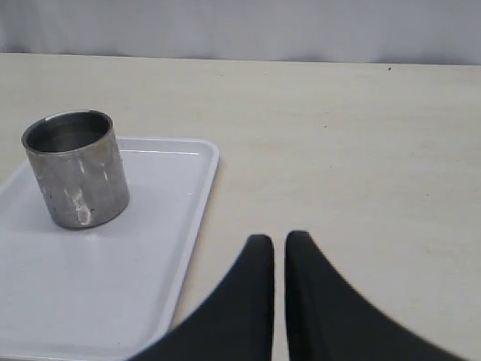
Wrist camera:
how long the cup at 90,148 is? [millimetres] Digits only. 105
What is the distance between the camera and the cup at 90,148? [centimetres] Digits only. 36.4
